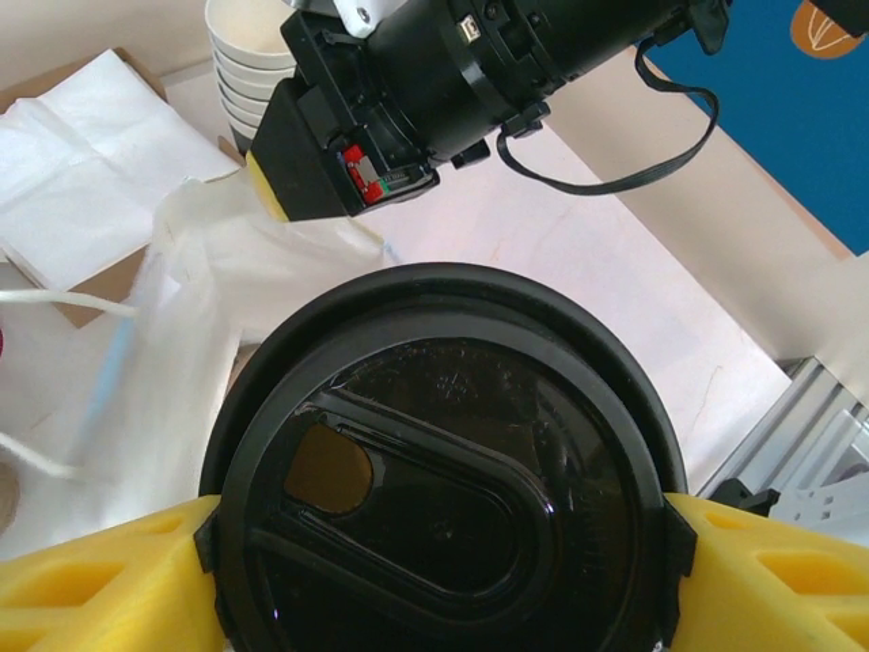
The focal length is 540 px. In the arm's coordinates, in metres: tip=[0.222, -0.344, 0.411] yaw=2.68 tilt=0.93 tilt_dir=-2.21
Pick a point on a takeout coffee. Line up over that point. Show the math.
Takeout coffee: pixel (441, 476)
Going straight down, the gripper lands at: (444, 524)
Offset right in the image ≈ -0.003 m
Offset up in the image ≈ 0.006 m
Image right, in the arm's axes = (cos(yaw), sin(yaw)) = (cos(2.68), sin(2.68)) = (-0.895, 0.445)
Image up, in the arm's axes = (-sin(yaw), cos(yaw)) = (-0.445, -0.895)
Move = offset right × image right + offset up × image up = -0.003 × (-0.895, 0.445) + 0.006 × (-0.445, -0.895) = (0.000, -0.007) m
Target = tip + move = (0.222, -0.344) + (0.000, -0.007) = (0.222, -0.351) m
Length of the move = √(0.000² + (-0.007)²) = 0.007 m
Lined up before moving (within 0.02 m)? 0.007 < 0.02, so yes
